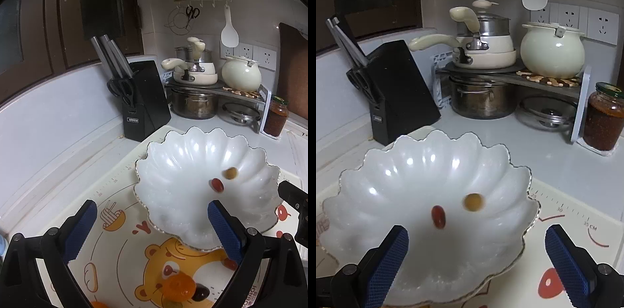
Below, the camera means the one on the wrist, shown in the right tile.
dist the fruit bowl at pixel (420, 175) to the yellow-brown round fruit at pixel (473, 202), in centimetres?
10.6 centimetres
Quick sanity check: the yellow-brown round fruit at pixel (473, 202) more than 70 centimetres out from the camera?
no
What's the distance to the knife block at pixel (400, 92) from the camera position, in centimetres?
41.7 centimetres
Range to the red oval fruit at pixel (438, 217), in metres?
0.284 metres
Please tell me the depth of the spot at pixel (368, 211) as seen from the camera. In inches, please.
11.2 inches
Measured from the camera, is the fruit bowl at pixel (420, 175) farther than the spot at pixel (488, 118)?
no
